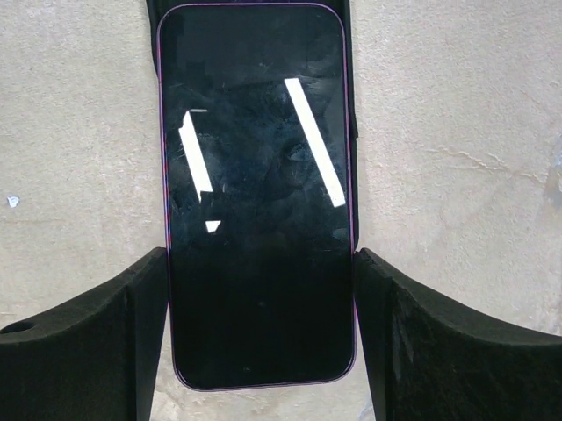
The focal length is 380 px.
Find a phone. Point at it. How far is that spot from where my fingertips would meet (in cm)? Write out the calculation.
Where the fingertips would meet: at (262, 255), depth ≈ 15.0 cm
Phone: at (253, 69), depth ≈ 14.0 cm
Forward = object depth − fingertip depth = 14.0 − 15.0 = -1.0 cm
Right of the fingertips ≈ -0.3 cm
Down from the fingertips ≈ -6.9 cm
Distance = √(forward² + right² + down²) = √((-1.0)² + (-0.3)² + (-6.9)²) = 7.0 cm
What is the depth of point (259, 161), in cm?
14.1
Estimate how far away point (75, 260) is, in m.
0.185
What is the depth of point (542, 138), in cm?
17.6
